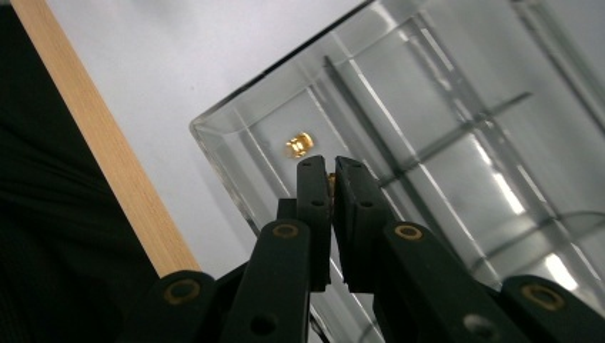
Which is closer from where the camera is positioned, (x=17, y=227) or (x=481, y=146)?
(x=481, y=146)

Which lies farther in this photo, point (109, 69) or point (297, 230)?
point (109, 69)

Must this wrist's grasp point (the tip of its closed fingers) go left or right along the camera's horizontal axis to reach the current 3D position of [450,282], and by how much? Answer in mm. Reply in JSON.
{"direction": "right", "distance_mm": 18}

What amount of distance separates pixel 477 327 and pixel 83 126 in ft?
0.715

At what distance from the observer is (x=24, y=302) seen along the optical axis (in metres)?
0.192

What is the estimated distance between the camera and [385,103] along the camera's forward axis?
0.151 metres

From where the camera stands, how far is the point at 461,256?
0.150 meters

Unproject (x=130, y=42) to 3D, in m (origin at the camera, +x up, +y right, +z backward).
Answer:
(0.069, -0.091, -0.164)

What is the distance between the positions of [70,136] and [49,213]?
5.8cm

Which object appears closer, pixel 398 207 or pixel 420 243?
pixel 420 243

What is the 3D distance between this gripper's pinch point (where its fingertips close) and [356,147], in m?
0.048

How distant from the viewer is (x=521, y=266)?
0.483ft

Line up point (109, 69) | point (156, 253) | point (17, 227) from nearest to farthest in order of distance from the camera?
point (109, 69), point (156, 253), point (17, 227)

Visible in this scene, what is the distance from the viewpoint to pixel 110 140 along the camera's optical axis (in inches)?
7.31

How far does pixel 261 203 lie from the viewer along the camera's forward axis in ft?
0.521

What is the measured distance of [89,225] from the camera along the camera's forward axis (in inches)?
8.95

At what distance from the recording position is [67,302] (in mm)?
208

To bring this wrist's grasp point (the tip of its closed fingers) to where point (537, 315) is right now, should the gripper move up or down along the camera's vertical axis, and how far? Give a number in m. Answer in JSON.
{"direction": "down", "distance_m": 0.017}

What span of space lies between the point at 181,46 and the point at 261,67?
0.146ft

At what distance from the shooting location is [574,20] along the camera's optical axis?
0.467ft

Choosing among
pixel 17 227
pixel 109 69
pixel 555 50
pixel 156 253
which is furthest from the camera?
pixel 17 227

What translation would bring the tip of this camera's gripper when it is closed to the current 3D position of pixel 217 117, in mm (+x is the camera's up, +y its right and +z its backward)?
(29, -44, -18)

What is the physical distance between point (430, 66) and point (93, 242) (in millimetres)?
250

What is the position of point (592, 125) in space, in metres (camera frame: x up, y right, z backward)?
(0.021, 0.134, -0.142)

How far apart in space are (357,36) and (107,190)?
20.9cm

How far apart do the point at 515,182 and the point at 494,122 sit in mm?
30

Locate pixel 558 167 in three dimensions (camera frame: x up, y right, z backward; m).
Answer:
(0.002, 0.120, -0.144)
